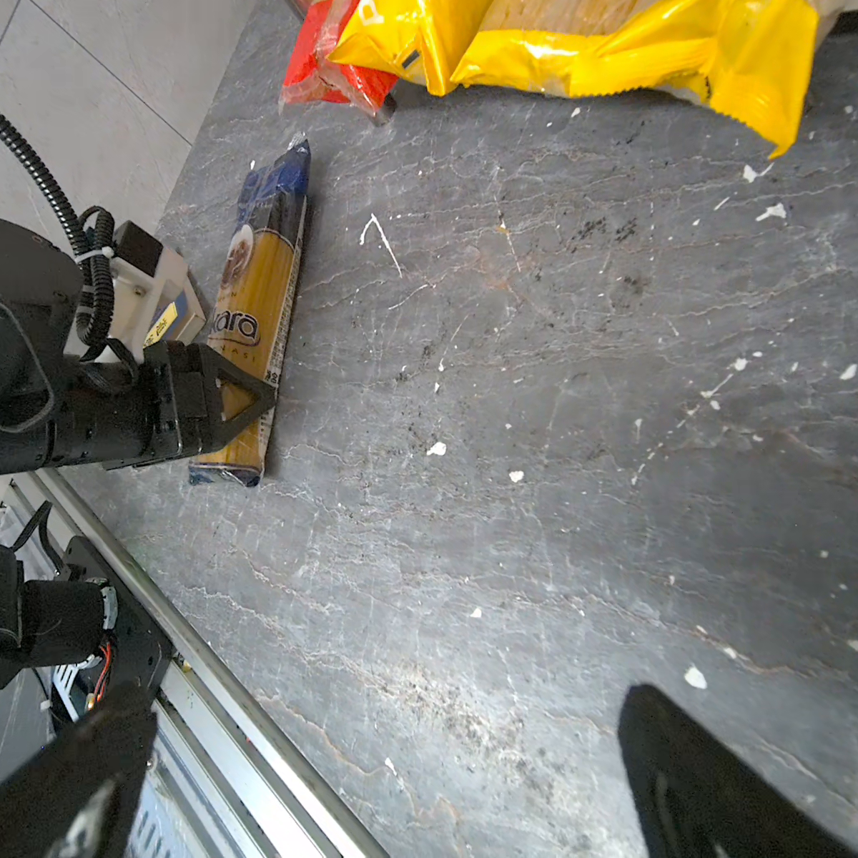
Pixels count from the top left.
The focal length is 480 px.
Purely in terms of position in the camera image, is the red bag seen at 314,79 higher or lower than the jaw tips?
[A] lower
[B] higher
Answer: [B] higher
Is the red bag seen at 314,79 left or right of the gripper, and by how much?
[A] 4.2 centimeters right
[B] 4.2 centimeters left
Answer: [B] 4.2 centimeters left
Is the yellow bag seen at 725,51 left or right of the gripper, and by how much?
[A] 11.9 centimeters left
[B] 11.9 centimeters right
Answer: [B] 11.9 centimeters right
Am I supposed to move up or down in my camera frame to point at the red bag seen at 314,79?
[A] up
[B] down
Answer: [A] up
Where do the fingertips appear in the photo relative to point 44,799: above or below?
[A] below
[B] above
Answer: [B] above
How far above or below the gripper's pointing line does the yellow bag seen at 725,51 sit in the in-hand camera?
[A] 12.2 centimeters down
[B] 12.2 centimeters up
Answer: [B] 12.2 centimeters up
